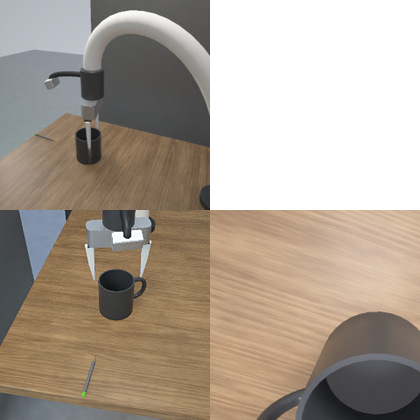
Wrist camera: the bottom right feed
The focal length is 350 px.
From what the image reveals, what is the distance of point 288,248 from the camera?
23.4cm

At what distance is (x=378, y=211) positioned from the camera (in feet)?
0.719

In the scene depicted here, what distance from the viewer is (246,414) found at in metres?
0.268

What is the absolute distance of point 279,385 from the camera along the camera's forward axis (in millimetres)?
258
